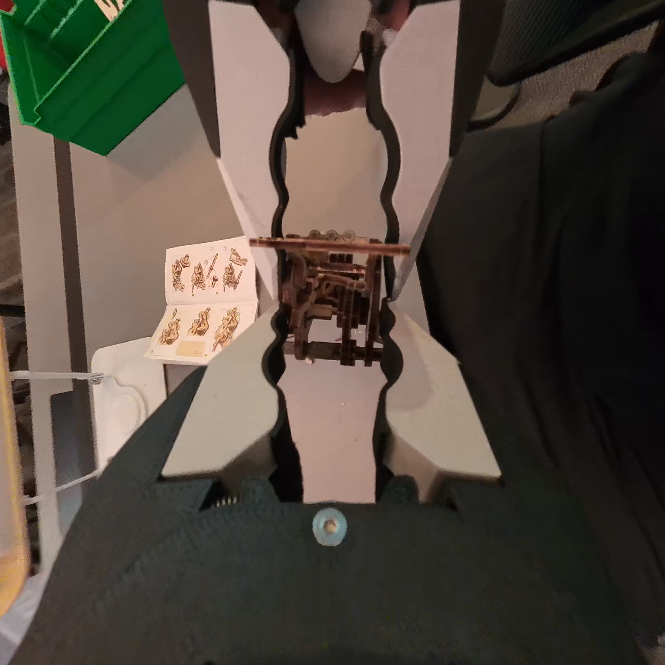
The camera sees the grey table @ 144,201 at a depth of 451 mm.
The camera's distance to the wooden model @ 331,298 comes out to 139 mm.
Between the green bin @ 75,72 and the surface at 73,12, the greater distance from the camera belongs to the surface at 73,12.
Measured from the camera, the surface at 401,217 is 113 mm away.
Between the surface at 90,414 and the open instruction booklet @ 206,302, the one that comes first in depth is the open instruction booklet @ 206,302.
